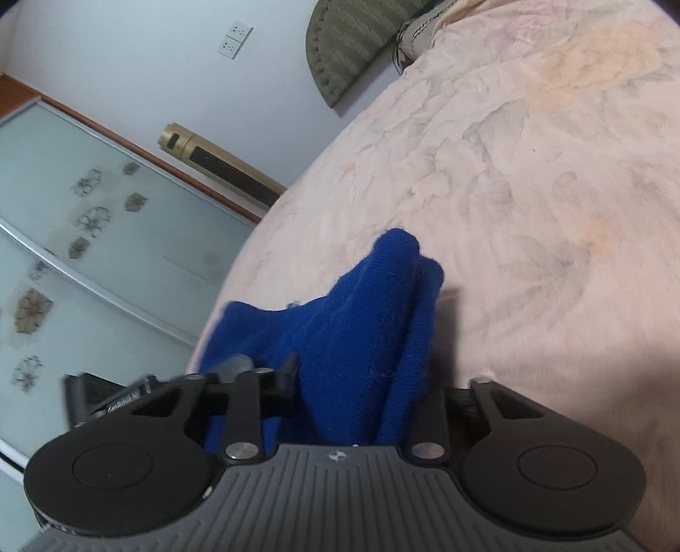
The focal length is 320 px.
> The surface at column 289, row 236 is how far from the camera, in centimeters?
45.3
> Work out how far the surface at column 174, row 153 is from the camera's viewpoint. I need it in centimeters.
110.8
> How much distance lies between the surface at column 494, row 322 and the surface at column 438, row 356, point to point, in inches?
1.2
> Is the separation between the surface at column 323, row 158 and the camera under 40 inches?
yes
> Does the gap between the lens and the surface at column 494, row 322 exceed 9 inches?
no
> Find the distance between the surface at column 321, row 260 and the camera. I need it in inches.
11.9
